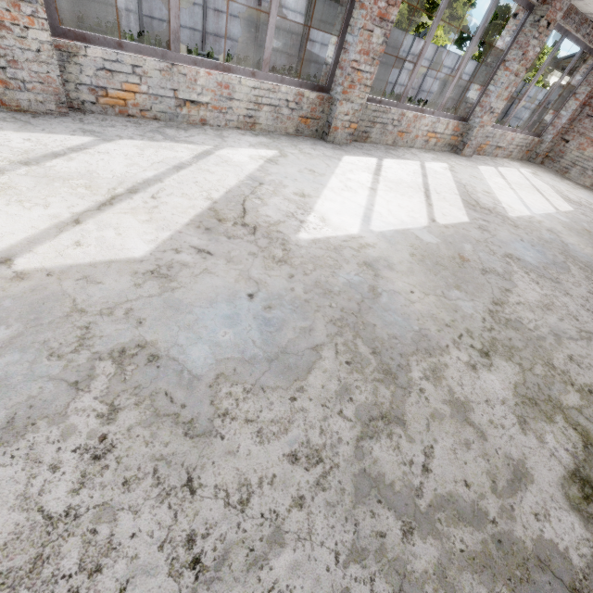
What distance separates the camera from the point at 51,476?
46.9 inches

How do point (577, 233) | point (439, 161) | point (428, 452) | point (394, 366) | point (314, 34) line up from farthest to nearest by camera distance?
point (314, 34) > point (439, 161) > point (577, 233) > point (394, 366) > point (428, 452)

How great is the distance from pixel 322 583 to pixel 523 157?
1299 centimetres

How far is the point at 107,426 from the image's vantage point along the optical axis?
1.36 metres

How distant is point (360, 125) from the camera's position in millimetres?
5898

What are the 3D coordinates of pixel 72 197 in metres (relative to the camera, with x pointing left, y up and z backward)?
(1.87, 0.82, -2.48)

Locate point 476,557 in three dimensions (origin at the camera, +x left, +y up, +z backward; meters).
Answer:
(-0.83, -1.21, -1.37)

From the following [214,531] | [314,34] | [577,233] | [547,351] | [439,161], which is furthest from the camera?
[314,34]

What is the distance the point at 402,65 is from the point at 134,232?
2684 centimetres

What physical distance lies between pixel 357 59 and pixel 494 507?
230 inches

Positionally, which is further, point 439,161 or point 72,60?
point 439,161

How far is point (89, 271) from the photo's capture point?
1977 millimetres

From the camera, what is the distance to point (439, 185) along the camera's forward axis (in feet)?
17.9

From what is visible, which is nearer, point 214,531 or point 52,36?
point 214,531

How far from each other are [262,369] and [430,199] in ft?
14.1

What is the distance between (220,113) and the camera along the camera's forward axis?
14.8 ft

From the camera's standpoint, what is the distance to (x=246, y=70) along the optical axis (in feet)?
14.4

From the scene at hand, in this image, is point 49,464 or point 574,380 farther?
point 574,380

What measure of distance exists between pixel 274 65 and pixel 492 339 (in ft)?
68.5

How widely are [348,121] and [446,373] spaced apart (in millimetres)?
5041

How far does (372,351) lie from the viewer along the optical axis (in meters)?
2.11

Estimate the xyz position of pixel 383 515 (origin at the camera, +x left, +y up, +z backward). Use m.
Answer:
(-0.41, -1.03, -1.39)

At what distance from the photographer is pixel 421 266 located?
3158mm
